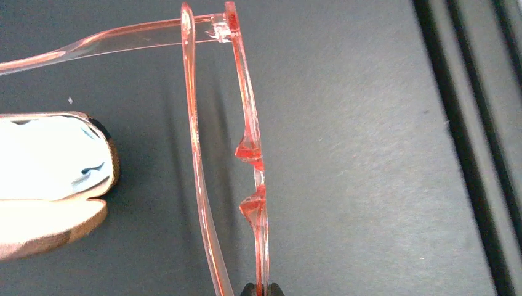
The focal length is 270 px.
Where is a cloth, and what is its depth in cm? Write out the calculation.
Location: (55, 154)
Edge pixels: (56, 116), (56, 199)
Size in the image = 199 - 116 = 83 px
Physical size ≈ 5.5 cm
Depth = focal length * physical size / size in the image = 270 * 5.5 / 83 = 17.9 cm
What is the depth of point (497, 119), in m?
0.18
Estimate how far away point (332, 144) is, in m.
0.18
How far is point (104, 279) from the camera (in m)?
0.19
